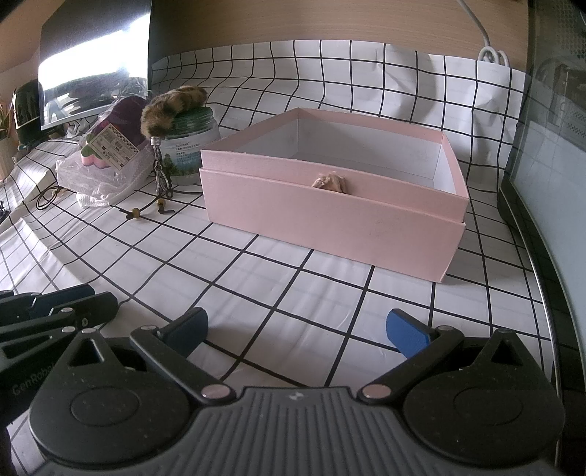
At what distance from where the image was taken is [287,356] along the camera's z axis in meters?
0.144

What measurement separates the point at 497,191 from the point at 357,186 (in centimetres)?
28.4

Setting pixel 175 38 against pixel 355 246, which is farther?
pixel 175 38

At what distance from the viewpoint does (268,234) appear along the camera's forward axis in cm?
22.4

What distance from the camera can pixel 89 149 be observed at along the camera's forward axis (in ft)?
0.787

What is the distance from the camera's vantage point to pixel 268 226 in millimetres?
219

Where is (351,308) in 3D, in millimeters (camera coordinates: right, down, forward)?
(35, 41, 172)

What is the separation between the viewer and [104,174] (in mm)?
261

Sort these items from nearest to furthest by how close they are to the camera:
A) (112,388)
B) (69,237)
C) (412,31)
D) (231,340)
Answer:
(112,388) < (231,340) < (69,237) < (412,31)

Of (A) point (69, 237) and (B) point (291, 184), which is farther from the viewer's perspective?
(A) point (69, 237)

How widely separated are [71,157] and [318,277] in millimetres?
346

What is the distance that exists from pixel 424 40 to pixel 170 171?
38.1 centimetres

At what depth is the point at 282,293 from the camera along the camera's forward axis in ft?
0.592

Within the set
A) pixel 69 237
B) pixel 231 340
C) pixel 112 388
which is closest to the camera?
pixel 112 388

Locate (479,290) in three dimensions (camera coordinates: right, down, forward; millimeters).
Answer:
(144, 36, 179)

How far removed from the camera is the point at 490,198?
302 mm

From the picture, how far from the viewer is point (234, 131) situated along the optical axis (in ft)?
1.328

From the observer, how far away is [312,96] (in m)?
0.384

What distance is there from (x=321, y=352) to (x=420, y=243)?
9.7cm

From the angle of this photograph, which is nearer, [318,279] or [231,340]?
[231,340]

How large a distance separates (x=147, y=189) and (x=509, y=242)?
1.398ft

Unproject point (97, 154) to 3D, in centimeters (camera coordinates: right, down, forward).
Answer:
(-23.2, -10.5, 24.6)

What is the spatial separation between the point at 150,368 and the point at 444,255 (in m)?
0.181
